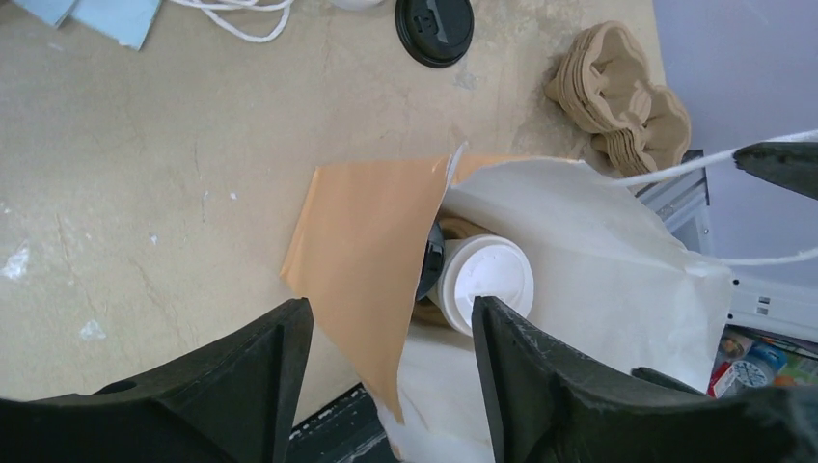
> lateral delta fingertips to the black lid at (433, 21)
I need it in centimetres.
right by 2.7
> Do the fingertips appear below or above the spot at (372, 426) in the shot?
above
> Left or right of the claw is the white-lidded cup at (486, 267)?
right
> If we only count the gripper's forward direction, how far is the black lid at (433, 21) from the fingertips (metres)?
0.357
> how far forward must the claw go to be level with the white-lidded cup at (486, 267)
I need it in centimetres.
13.1
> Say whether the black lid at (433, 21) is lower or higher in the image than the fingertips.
higher
